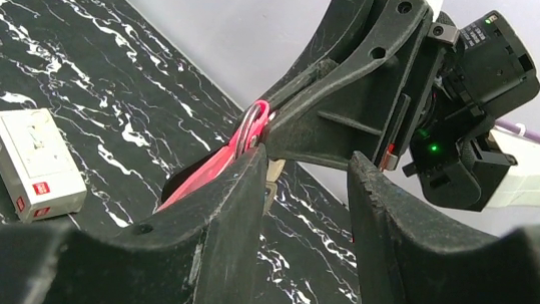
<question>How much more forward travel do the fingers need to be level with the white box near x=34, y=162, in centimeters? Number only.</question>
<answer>12.3</answer>
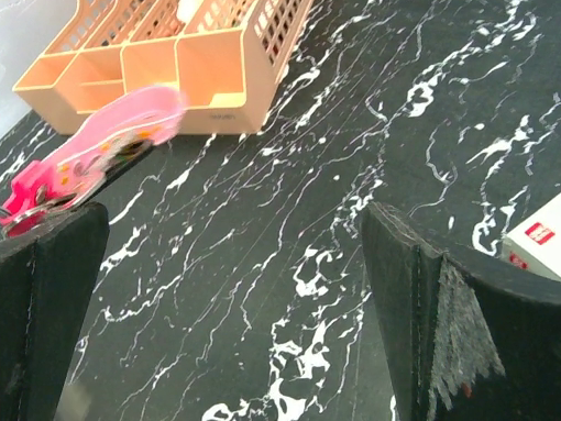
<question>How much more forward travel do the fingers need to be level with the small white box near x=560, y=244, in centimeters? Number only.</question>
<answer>3.5</answer>
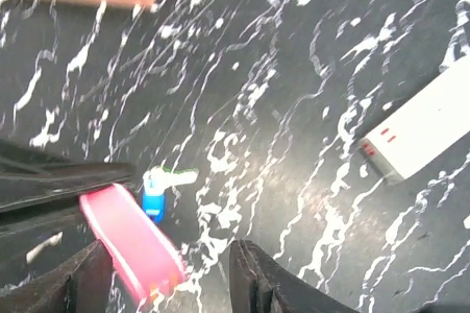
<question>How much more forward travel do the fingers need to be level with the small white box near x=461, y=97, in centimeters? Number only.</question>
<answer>21.3</answer>
